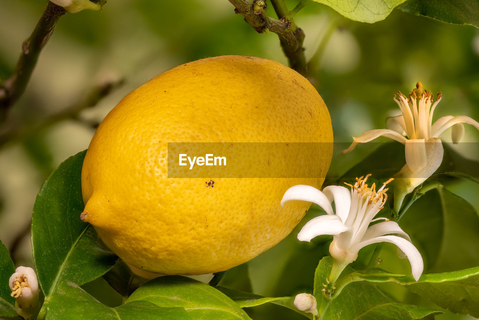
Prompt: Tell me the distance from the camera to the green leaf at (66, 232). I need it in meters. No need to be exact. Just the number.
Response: 0.20

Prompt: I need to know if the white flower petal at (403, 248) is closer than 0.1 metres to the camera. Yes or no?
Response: no

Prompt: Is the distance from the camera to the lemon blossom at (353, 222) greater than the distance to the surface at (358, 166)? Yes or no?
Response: no

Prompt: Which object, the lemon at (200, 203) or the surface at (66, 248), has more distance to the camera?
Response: surface at (66, 248)

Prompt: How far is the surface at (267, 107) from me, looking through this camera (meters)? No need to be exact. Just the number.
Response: 0.18

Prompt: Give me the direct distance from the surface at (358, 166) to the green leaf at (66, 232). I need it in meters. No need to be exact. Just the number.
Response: 0.11

